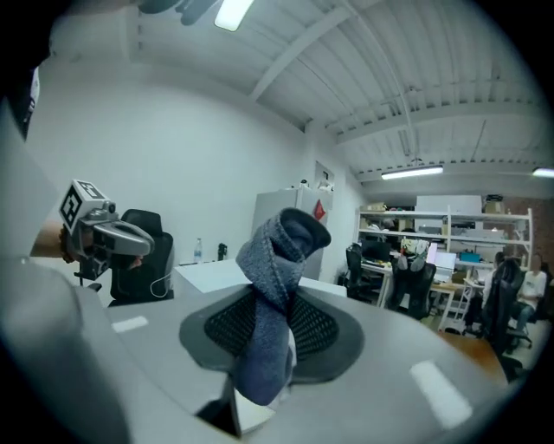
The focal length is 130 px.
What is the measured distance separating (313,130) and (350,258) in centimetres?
214.4

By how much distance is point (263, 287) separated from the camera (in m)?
0.087

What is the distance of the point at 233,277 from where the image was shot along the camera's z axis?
372 millimetres

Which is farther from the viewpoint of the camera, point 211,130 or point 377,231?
point 377,231

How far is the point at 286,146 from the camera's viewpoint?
160.6 centimetres

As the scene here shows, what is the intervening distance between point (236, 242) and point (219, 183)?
0.610m

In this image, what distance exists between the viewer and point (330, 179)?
181.6 cm

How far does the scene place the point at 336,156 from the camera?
6.366 feet

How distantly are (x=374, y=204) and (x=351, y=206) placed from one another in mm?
538

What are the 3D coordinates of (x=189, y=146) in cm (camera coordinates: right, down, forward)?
(-79.6, -67.7, 98.1)

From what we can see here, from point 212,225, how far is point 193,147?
29.94 inches

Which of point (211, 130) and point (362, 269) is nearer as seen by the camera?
point (211, 130)

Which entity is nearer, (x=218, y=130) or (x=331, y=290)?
(x=331, y=290)

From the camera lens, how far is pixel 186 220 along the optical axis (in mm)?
1021

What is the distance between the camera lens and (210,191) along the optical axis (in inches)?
44.53

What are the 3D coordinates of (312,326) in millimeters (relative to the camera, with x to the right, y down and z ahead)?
(23, 65, 66)

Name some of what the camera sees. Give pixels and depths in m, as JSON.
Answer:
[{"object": "cloth", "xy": [273, 295], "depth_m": 0.085}]

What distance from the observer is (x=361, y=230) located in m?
2.716
